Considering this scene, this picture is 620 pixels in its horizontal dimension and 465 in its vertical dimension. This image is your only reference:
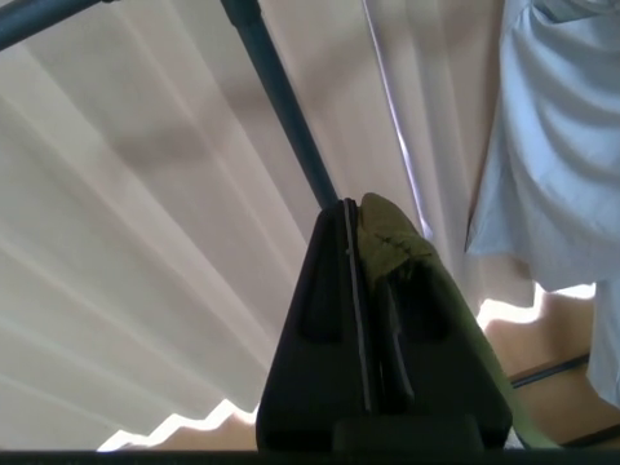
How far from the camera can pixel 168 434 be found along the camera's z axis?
1.112m

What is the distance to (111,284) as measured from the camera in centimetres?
69.0

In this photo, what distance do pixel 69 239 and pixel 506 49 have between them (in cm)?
62.6

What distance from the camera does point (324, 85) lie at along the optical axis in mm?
514

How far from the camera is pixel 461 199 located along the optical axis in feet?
2.233

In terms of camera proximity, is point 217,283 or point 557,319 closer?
point 217,283

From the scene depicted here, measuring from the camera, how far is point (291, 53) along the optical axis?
0.480 metres

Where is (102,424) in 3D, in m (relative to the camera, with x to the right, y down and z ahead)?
(-0.490, 0.455, 1.005)

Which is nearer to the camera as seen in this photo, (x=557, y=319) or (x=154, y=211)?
(x=154, y=211)

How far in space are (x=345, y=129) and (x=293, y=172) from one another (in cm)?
9.7

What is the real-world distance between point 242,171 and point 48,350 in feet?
1.697

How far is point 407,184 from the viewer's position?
63.1 cm

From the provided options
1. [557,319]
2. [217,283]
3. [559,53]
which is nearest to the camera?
[559,53]

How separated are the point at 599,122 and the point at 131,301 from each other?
716mm

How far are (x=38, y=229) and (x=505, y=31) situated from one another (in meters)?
0.646

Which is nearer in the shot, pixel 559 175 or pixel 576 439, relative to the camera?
pixel 559 175

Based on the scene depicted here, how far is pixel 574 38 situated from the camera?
0.388m

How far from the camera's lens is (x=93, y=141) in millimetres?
518

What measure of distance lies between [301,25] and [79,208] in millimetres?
382

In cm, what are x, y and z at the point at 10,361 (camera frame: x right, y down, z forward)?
(-54.0, 23.3, 77.2)

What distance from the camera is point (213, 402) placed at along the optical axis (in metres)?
1.022

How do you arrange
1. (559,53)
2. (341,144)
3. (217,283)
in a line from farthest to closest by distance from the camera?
(217,283)
(341,144)
(559,53)

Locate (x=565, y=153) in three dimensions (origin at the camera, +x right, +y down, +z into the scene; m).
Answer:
(0.296, -0.092, 0.472)
